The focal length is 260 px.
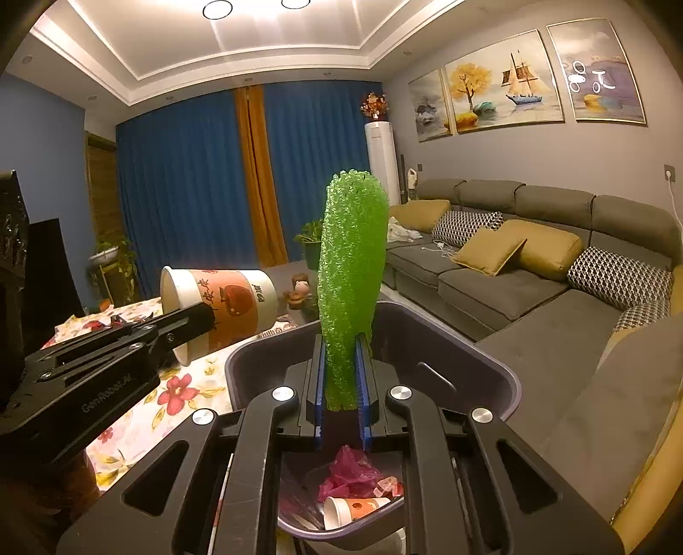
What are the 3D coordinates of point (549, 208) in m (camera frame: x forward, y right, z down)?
(1.301, 1.394, -0.476)

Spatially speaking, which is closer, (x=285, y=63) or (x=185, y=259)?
(x=285, y=63)

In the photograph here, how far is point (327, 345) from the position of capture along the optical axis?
0.370 feet

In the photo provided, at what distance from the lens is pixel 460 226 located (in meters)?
1.889

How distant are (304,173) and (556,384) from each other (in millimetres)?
3169

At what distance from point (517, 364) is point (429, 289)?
1010 mm

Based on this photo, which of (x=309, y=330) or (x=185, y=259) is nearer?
(x=309, y=330)

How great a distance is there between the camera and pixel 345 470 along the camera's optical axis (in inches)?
12.33

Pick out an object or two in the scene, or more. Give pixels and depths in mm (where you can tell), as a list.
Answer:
- green foam net sleeve [352,273]
- dark trash bin [491,363]: 215 mm
- grey sofa [532,278]: 1204 mm
- small paper cup [354,510]
- pink bag [350,470]: 313 mm

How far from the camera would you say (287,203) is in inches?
121.45

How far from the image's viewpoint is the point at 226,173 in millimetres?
2758

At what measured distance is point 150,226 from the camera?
258.2 cm

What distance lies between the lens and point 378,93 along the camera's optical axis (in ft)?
9.867

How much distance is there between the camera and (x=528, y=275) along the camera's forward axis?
125.4 centimetres

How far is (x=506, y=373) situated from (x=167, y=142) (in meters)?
3.591

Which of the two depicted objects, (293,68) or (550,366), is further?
(293,68)

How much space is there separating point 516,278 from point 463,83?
192.5cm

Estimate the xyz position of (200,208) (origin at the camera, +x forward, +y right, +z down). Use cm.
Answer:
(276.3, -166.7, -84.9)
